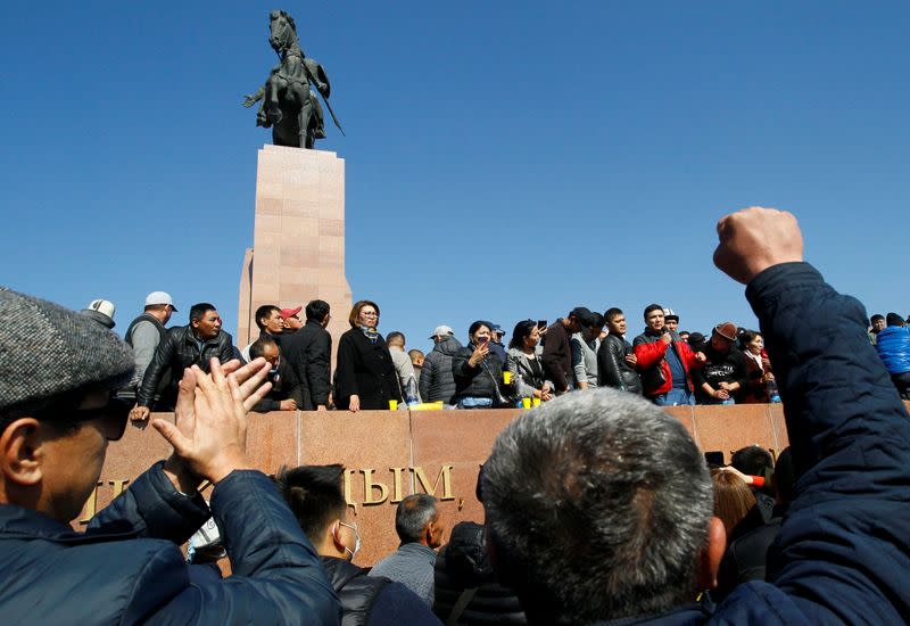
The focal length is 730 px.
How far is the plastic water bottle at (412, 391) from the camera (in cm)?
887.5
